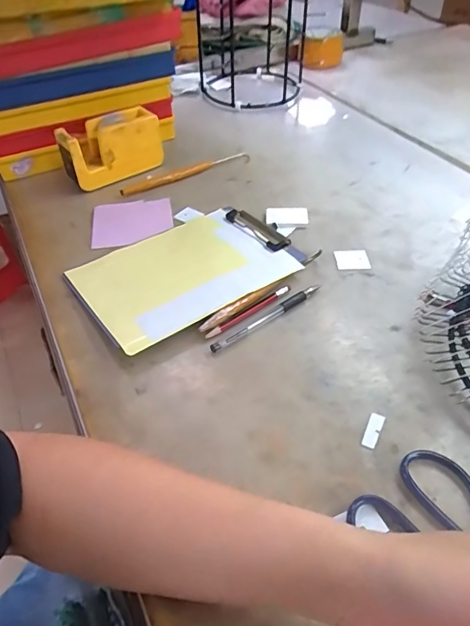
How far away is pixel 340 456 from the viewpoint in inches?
13.12

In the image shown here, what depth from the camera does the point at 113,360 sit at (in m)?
0.39

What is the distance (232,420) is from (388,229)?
32.0 cm

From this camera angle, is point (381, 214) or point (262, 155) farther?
point (262, 155)

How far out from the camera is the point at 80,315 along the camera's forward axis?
0.43 m

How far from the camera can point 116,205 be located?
0.56m

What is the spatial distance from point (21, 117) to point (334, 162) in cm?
42.0

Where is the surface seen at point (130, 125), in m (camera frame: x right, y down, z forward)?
(-0.132, -0.237, 0.573)

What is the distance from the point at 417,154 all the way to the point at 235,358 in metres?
0.47

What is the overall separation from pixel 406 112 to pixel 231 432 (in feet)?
2.21

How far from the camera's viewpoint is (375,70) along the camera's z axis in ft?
3.12

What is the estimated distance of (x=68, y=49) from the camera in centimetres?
51.0

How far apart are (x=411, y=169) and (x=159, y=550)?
598mm

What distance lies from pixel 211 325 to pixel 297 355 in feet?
0.27

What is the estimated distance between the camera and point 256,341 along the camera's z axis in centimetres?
41.1

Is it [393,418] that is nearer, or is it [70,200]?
[393,418]

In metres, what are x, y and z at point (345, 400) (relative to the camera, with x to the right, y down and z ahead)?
(0.092, 0.072, 0.369)

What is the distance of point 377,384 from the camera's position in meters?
0.38

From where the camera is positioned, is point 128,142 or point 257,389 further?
point 128,142

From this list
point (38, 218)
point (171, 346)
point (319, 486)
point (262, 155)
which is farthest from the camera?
point (262, 155)

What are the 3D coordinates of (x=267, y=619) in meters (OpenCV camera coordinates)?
(0.019, 0.177, 0.259)

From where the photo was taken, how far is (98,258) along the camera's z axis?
0.49 meters

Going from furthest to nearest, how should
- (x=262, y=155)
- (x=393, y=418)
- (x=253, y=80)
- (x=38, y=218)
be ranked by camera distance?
1. (x=253, y=80)
2. (x=262, y=155)
3. (x=38, y=218)
4. (x=393, y=418)
